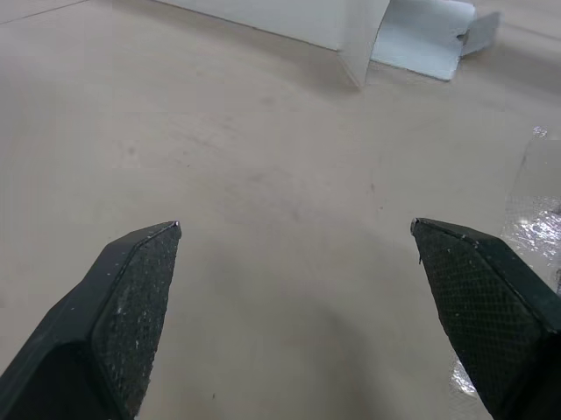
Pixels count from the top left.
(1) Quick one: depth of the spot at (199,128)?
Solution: 19.3 cm.
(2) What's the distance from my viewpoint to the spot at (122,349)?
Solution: 6.2 cm.
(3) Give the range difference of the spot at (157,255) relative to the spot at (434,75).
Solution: -16.6 cm.
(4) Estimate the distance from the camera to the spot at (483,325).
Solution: 7.0 cm.
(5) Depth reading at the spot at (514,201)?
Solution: 17.6 cm.
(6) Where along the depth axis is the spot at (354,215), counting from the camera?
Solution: 16.0 cm.
